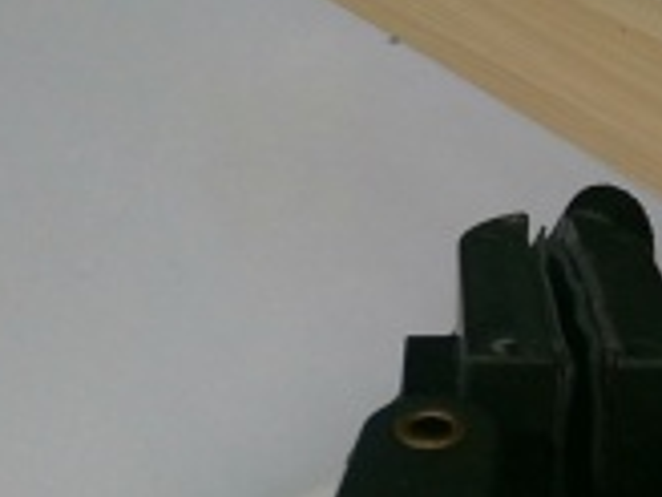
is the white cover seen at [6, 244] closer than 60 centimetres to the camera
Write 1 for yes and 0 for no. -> 1
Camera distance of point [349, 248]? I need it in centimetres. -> 25.5 centimetres
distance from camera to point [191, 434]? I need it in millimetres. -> 226 millimetres
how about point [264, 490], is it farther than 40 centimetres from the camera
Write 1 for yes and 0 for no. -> 0
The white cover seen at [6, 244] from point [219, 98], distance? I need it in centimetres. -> 8.2 centimetres
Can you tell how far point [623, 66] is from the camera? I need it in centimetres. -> 30.7 centimetres
